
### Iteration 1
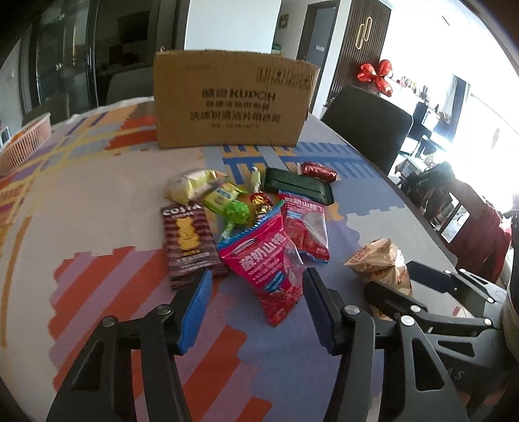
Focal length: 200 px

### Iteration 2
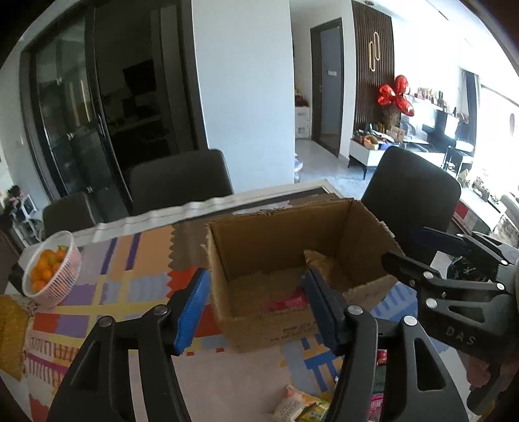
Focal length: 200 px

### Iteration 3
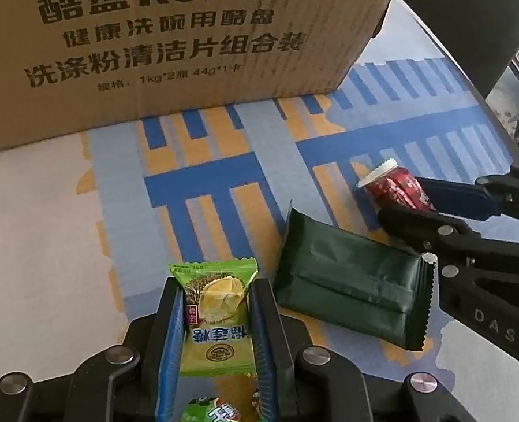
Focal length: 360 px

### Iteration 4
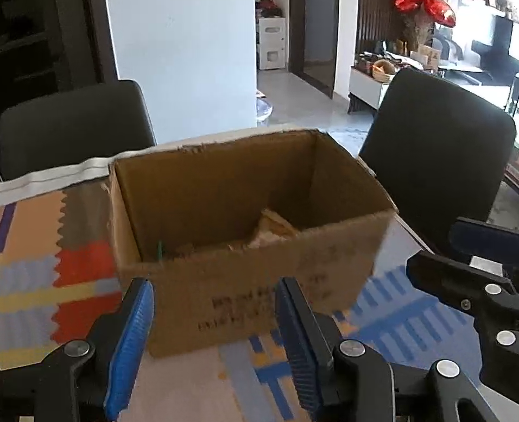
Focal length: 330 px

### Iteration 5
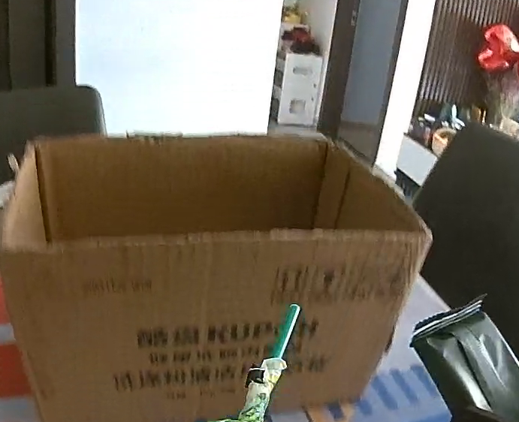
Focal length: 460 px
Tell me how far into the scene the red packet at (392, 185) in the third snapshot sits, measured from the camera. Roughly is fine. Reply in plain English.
Measured from the camera, the red packet at (392, 185) in the third snapshot is 0.18 m away.
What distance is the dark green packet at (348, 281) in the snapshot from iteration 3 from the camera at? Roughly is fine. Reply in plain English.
The camera is separated from the dark green packet at (348, 281) in the snapshot from iteration 3 by 0.16 m.
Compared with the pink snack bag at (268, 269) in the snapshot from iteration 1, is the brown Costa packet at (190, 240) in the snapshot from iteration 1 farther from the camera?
Yes.
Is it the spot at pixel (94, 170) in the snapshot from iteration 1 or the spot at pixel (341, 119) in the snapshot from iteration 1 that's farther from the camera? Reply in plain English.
Comparing the spot at pixel (94, 170) in the snapshot from iteration 1 with the spot at pixel (341, 119) in the snapshot from iteration 1, the object at greater depth is the spot at pixel (341, 119) in the snapshot from iteration 1.
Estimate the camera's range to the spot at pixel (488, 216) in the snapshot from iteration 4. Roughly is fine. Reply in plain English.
The camera is separated from the spot at pixel (488, 216) in the snapshot from iteration 4 by 0.62 m.
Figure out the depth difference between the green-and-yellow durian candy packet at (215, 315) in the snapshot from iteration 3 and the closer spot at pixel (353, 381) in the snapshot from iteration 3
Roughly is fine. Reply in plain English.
Along the optical axis, the green-and-yellow durian candy packet at (215, 315) in the snapshot from iteration 3 is offset behind the spot at pixel (353, 381) in the snapshot from iteration 3 by 0.04 m.
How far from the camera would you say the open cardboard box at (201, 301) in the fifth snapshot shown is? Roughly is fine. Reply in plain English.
The camera sees the open cardboard box at (201, 301) in the fifth snapshot shown at a depth of 0.23 m.
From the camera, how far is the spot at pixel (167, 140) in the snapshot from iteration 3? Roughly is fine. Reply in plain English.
The distance between the lens and the spot at pixel (167, 140) in the snapshot from iteration 3 is 0.19 m.
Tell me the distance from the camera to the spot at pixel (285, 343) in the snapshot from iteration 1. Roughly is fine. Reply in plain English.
Relative to the camera, the spot at pixel (285, 343) in the snapshot from iteration 1 sits at a depth of 0.12 m.
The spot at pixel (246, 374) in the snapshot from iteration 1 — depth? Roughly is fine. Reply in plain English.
Measured from the camera, the spot at pixel (246, 374) in the snapshot from iteration 1 is 0.10 m away.
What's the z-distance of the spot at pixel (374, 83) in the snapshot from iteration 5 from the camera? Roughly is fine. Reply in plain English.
Relative to the camera, the spot at pixel (374, 83) in the snapshot from iteration 5 sits at a depth of 3.36 m.
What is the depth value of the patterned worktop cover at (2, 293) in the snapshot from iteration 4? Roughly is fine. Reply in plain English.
The range from the camera to the patterned worktop cover at (2, 293) in the snapshot from iteration 4 is 0.34 m.
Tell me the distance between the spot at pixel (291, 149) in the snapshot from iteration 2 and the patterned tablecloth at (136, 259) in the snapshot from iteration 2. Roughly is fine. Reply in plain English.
The patterned tablecloth at (136, 259) in the snapshot from iteration 2 lies at a distance from the spot at pixel (291, 149) in the snapshot from iteration 2 of about 1.25 m.
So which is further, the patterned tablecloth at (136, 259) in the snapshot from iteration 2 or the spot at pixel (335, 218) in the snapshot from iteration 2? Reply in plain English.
Measured from the camera, the farther of the patterned tablecloth at (136, 259) in the snapshot from iteration 2 and the spot at pixel (335, 218) in the snapshot from iteration 2 is the patterned tablecloth at (136, 259) in the snapshot from iteration 2.
